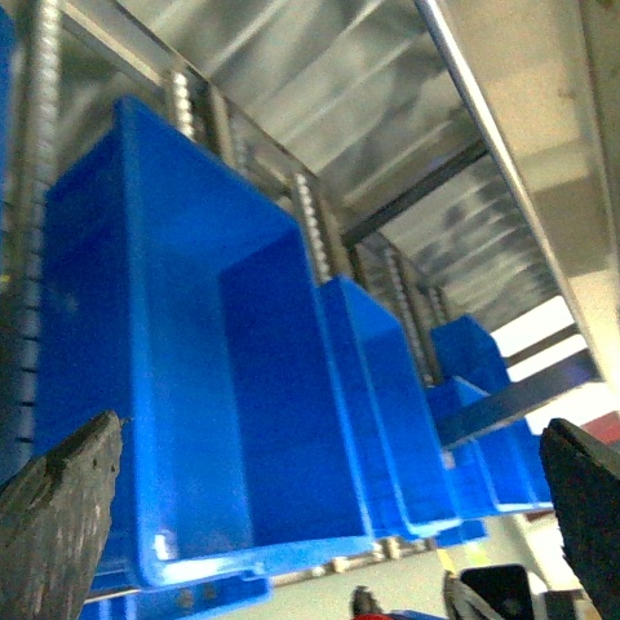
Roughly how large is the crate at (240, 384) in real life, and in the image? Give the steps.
True span ≈ 43.8 cm
Opposite edges: (116, 120), (226, 573)
Span in the image = √((226 - 116)² + (573 - 120)²) = 466 px
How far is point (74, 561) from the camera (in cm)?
7.9
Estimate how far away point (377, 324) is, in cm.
108.7
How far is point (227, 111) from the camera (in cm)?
110.3
